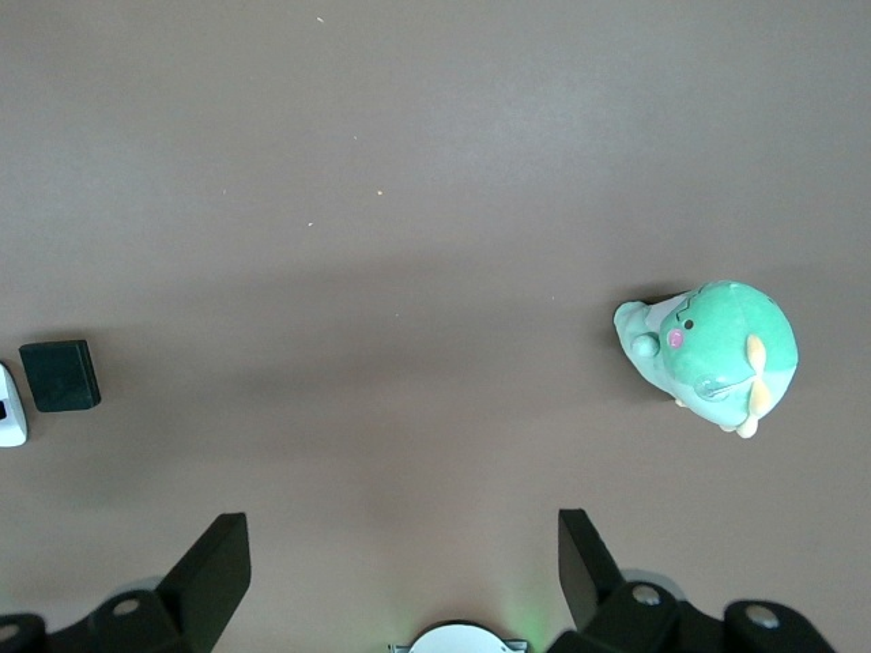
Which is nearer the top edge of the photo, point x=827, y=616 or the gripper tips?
the gripper tips
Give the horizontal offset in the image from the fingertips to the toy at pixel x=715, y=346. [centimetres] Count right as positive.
23
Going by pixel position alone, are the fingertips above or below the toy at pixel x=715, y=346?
below
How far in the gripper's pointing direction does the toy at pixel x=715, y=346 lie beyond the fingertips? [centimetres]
25
